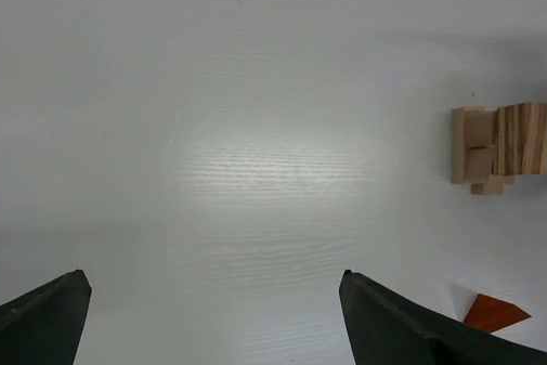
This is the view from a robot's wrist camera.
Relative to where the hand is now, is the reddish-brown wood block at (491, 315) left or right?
Right.

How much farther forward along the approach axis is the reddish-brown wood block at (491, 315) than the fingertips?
12.4 cm.

